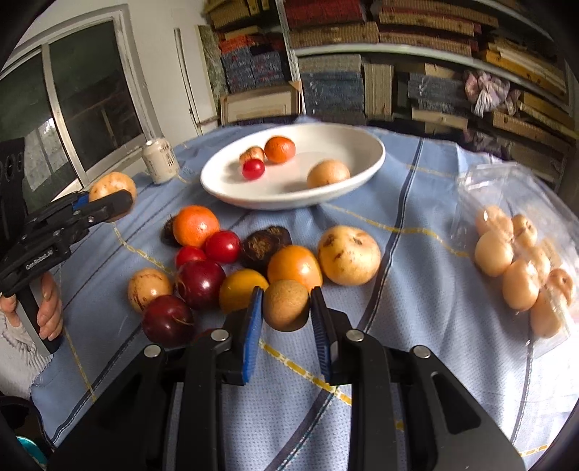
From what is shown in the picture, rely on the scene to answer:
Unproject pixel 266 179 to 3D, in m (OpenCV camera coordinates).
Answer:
(-0.027, -0.082, 0.299)

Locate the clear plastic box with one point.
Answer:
[507,181]

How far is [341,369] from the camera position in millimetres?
65

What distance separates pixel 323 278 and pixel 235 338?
0.104 metres

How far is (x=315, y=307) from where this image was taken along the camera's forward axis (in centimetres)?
9.9

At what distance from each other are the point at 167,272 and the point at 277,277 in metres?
0.132

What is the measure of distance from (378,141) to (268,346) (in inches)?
11.12

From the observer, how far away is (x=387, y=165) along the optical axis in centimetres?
27.7

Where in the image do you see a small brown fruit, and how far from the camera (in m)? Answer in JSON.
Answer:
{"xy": [286, 304], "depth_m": 0.104}

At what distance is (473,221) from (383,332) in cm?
16.6

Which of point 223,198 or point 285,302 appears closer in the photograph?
point 285,302

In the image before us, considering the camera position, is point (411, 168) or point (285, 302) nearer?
point (285, 302)

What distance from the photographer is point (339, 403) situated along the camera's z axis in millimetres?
100

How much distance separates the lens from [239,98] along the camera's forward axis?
1349 millimetres

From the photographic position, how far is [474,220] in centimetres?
17.0

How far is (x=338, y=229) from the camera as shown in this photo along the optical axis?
15.2 centimetres

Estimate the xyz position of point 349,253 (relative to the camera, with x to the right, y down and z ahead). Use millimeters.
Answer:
(41, 10, 139)

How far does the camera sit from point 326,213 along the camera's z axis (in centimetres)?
22.0
